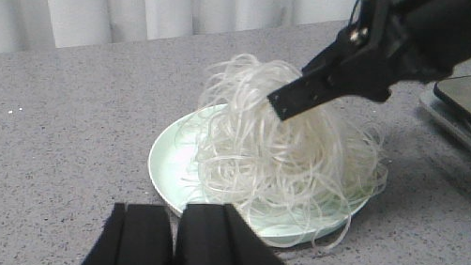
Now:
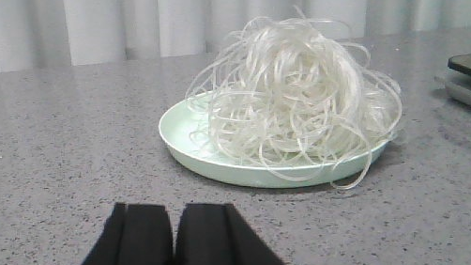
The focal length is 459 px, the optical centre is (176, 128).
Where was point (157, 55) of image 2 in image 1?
[143, 36]
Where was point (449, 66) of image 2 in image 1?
[435, 92]
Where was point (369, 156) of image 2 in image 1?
[349, 218]
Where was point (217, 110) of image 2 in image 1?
[205, 153]
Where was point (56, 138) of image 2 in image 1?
[44, 160]
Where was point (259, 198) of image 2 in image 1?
hidden
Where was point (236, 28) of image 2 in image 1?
[225, 9]
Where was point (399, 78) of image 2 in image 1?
hidden
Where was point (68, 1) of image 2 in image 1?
out of view
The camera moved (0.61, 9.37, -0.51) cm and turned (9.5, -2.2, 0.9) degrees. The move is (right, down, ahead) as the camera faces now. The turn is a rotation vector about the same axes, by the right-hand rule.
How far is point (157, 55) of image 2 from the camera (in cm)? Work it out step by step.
Match in image 1: (143, 36)
Lens distortion: small
Without the rotation = (143, 36) rotated by (-9.5, 2.2, -0.9) degrees = (160, 114)
Disparity in y = 114 - 55 = 59 px
Pixels from centre = 114 - 128 = -14 px
Depth = (focal length · move down - pixels from centre · move ahead) / disparity = (459 · 9.37 - (-14) · (-0.51)) / 59 = (4300.83 - 7.14) / 59 = 4293.69 / 59 = 72.8 cm
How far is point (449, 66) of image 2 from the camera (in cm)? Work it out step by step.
Match in image 1: (435, 92)
Lens distortion: small
Without the rotation = (435, 92) rotated by (-9.5, 2.2, -0.9) degrees = (459, 164)
Disparity in y = 164 - 66 = 98 px
Pixels from centre = 164 - 128 = 36 px
Depth = (focal length · move down - pixels from centre · move ahead) / disparity = (459 · 9.37 - 36 · (-0.51)) / 98 = (4300.83 - (-18.36)) / 98 = 4319.19 / 98 = 44.1 cm
